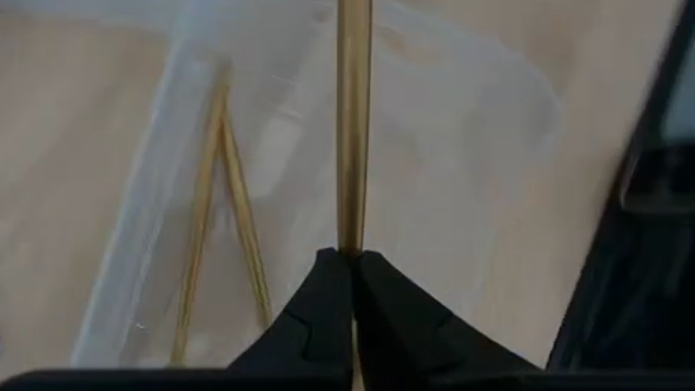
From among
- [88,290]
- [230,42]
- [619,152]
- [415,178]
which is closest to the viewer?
[88,290]

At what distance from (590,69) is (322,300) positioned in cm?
28.2

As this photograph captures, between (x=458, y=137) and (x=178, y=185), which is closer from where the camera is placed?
(x=178, y=185)

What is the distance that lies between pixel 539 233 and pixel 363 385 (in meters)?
0.217

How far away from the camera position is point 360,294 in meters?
0.086

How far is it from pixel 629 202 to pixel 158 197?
0.250m

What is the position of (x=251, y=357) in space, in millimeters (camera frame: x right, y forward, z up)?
(-12, 60, -20)

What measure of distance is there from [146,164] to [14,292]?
72mm

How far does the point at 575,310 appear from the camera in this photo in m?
0.283

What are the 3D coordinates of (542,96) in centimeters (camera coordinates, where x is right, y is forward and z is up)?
(11.0, 28.6, 5.6)

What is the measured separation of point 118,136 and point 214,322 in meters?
0.091

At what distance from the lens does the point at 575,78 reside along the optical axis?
0.295m

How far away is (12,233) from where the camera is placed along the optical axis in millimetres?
184

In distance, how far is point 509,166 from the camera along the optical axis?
27.4 centimetres

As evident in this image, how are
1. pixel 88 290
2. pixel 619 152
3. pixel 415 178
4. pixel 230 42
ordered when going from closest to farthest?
pixel 88 290 < pixel 230 42 < pixel 415 178 < pixel 619 152

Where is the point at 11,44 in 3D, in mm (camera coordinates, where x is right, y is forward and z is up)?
(-137, 187, 62)

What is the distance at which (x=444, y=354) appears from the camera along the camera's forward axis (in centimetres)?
6.3

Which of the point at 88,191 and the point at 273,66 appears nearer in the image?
the point at 88,191

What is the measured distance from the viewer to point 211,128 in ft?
0.704

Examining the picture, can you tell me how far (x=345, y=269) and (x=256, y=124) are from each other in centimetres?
14.5

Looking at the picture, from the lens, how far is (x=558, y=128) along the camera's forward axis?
289mm

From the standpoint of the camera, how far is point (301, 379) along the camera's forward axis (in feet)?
0.114

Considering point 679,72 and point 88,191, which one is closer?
point 88,191
